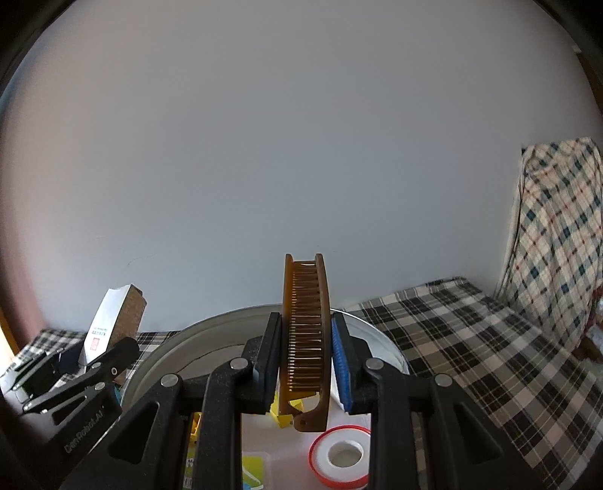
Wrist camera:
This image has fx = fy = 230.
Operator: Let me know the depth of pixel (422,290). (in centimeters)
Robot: 39.7 cm
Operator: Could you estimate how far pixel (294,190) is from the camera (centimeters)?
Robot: 33.8 cm
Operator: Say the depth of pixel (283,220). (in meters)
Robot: 0.350 m
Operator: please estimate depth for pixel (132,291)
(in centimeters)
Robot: 14.7 cm
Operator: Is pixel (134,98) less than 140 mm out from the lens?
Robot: no
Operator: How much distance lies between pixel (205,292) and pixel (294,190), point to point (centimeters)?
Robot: 22.4 cm
